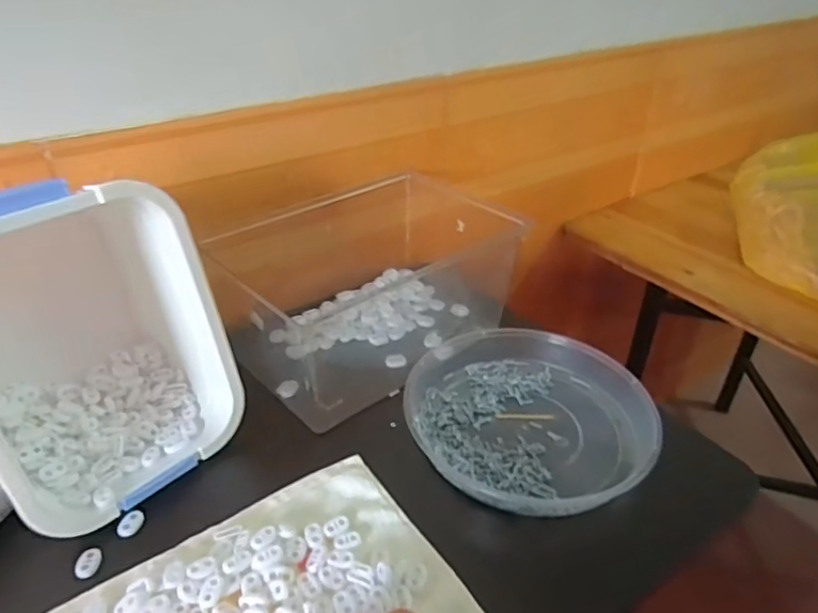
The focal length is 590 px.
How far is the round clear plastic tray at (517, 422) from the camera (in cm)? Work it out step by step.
Opposite edges: (405, 418), (662, 420)
Real size ≈ 25.3 cm
Size in pixels = √((662 - 405)² + (420 - 418)²) = 257 px
Distance = focal length · real size / size in pixels = 590 · 25.3 / 257 = 58.1 cm
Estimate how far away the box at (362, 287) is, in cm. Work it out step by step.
Opposite edges: (231, 335), (527, 231)
Real size ≈ 37.1 cm
Size in pixels = √((527 - 231)² + (335 - 231)²) = 314 px
Distance = focal length · real size / size in pixels = 590 · 37.1 / 314 = 69.7 cm
